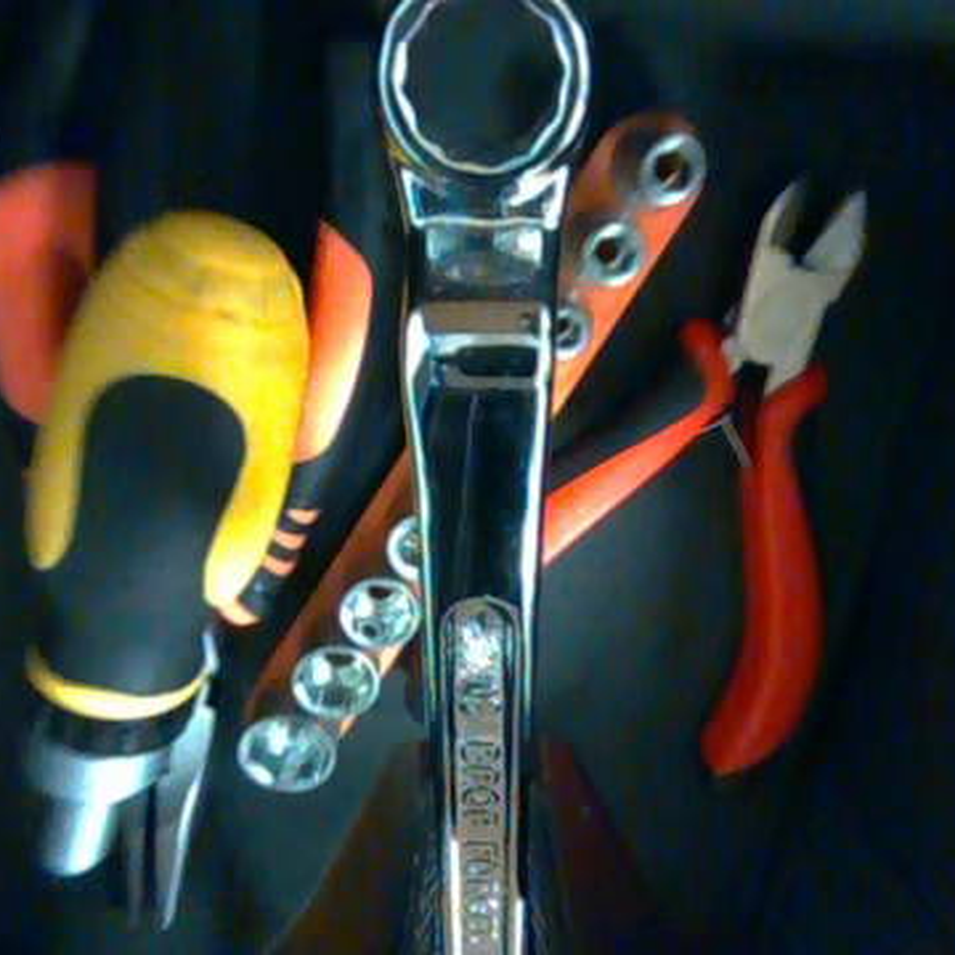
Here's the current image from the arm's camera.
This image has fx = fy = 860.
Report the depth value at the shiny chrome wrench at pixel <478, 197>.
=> 2.8 in.
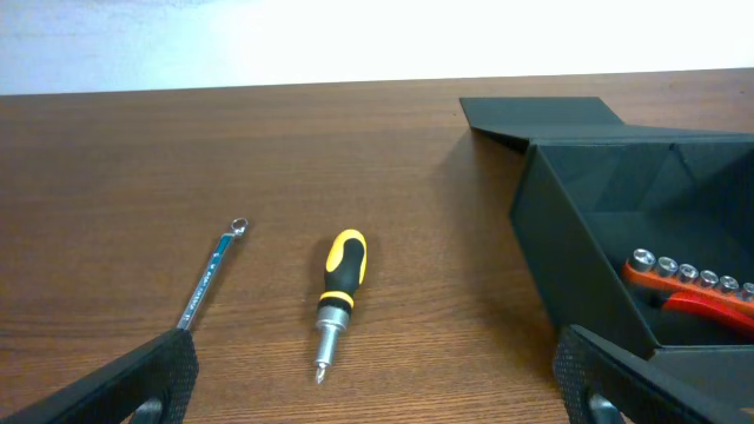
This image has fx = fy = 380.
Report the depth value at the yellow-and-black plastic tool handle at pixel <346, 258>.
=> 11.2 in.
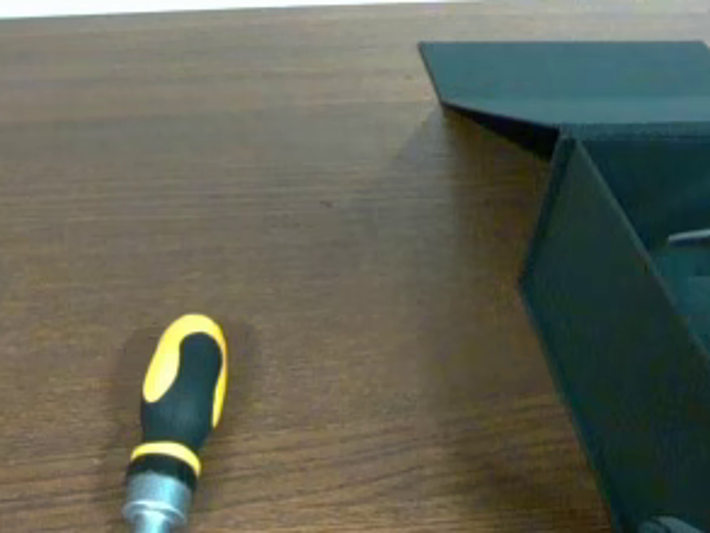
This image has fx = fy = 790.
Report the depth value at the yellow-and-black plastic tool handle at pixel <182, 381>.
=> 11.1 in.
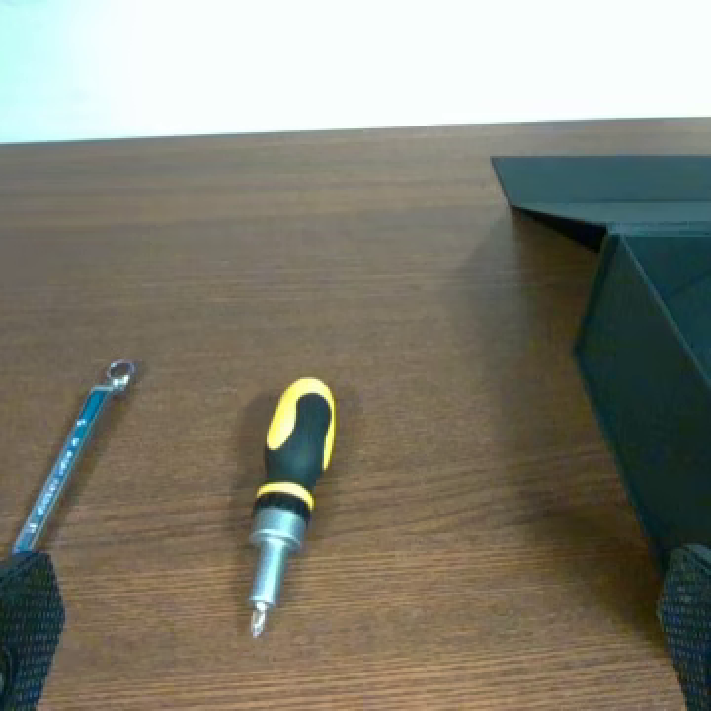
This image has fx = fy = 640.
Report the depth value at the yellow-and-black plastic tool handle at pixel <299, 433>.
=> 11.1 in.
